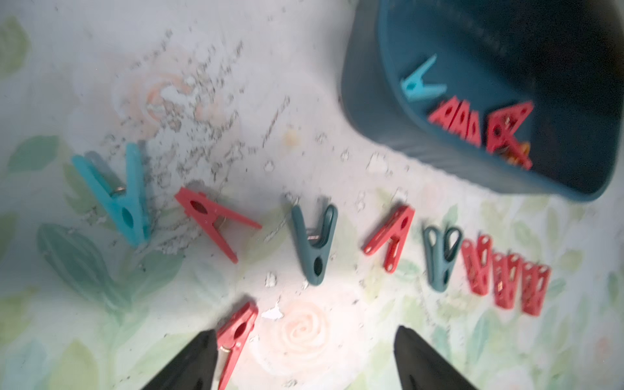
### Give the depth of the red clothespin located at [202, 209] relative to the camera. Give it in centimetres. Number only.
13.9

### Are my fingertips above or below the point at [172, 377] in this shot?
above

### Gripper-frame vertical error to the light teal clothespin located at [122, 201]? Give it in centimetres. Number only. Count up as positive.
3.5

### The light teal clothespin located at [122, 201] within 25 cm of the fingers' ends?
yes

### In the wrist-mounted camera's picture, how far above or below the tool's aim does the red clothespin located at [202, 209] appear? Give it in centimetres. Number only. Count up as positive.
2.4

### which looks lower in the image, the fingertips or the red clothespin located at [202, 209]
the fingertips

